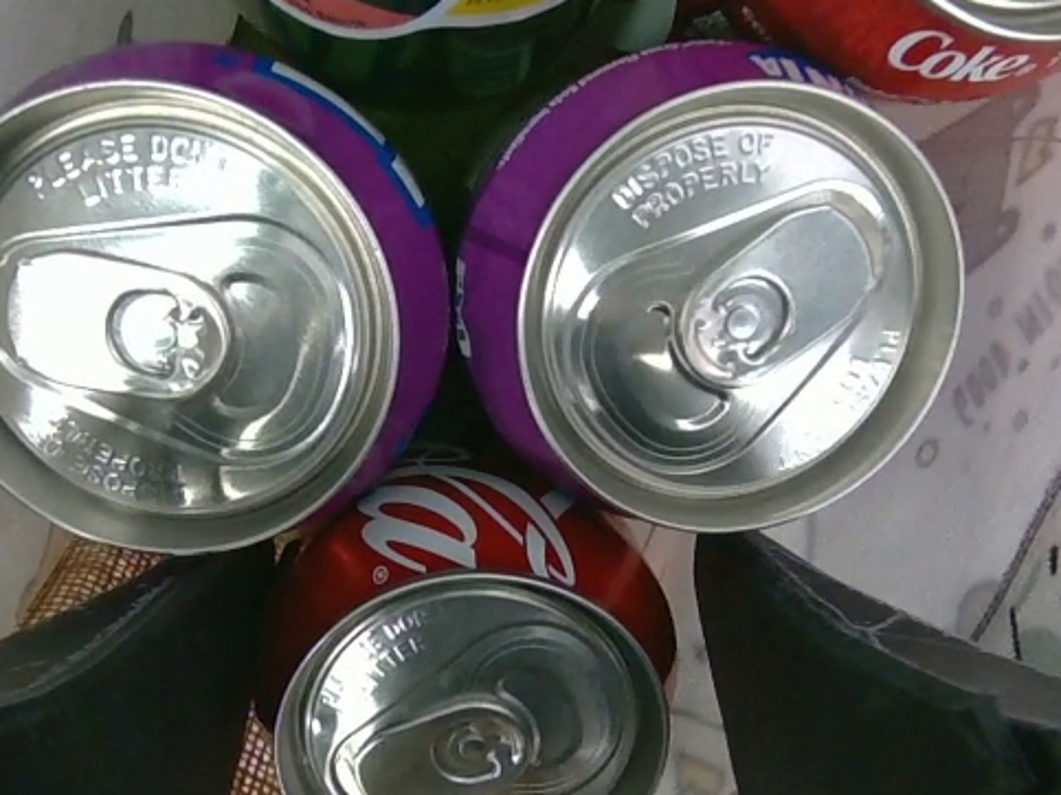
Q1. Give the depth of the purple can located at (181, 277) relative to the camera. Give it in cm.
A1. The purple can located at (181, 277) sits about 9.2 cm away.

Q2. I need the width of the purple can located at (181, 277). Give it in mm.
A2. roughly 55 mm

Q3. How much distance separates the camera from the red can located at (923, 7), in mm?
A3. Somewhere near 93 mm.

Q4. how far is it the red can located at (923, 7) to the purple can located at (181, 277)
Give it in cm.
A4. It's about 8.6 cm.

